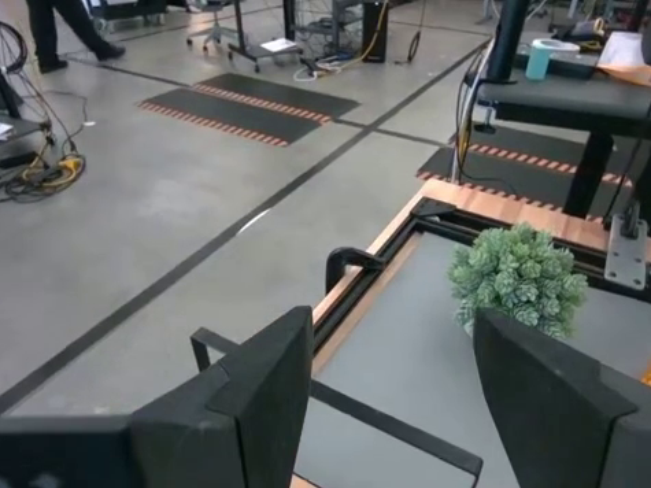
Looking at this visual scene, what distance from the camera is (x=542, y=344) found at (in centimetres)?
8.0

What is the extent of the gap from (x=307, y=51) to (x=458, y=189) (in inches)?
153.99

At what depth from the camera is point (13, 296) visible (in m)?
1.832

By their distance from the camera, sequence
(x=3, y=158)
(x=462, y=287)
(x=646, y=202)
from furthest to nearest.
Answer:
1. (x=3, y=158)
2. (x=646, y=202)
3. (x=462, y=287)

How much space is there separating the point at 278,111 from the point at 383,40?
1590 mm

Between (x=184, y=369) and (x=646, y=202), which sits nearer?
(x=646, y=202)

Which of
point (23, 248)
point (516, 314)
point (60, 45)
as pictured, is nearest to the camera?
point (516, 314)

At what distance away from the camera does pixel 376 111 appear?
128.81 inches

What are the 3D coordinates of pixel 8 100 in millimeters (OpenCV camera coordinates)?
(-1992, -904, 2922)

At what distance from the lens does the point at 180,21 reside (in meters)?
5.295

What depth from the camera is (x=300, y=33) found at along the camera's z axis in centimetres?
449.7

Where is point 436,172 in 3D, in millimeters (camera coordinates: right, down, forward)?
(645, -416, 2536)

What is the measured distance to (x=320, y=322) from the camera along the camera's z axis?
53.9 centimetres

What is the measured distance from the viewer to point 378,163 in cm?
263.1

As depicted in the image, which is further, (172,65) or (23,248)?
(172,65)

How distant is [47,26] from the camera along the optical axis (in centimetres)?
388.6

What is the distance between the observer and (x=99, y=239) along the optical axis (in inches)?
83.34

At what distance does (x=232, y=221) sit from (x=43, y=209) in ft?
3.238

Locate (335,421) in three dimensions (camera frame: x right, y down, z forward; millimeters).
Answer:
(10, 179, 446)

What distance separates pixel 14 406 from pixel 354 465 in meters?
1.460

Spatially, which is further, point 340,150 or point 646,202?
point 340,150

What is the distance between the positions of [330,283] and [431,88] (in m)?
3.421

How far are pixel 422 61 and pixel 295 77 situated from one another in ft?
4.243
